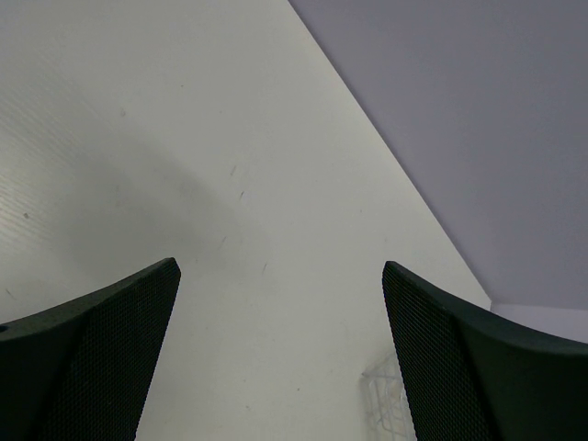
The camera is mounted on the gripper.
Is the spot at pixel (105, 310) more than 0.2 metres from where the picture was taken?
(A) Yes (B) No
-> B
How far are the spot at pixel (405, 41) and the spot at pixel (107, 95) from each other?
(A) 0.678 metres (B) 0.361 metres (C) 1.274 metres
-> B
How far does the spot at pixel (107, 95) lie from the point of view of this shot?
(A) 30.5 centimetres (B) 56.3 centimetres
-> A
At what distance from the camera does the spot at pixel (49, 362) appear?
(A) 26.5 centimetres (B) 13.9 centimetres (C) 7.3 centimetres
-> C
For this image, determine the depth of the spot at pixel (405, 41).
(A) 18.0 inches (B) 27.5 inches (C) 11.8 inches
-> A
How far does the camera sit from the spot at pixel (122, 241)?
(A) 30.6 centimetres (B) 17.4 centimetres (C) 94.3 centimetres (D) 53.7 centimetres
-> A
